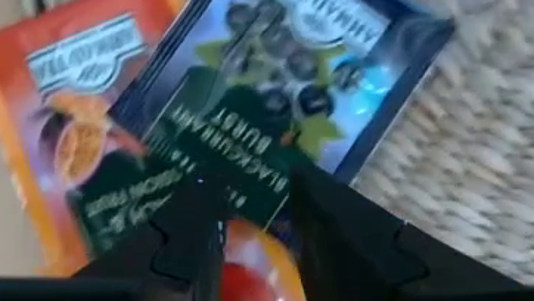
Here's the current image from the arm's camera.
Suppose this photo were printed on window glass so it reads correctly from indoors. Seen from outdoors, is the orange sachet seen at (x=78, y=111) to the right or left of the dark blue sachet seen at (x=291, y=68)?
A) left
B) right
B
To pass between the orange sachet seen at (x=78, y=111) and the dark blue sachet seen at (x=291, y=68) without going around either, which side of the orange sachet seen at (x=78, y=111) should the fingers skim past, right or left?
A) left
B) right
B
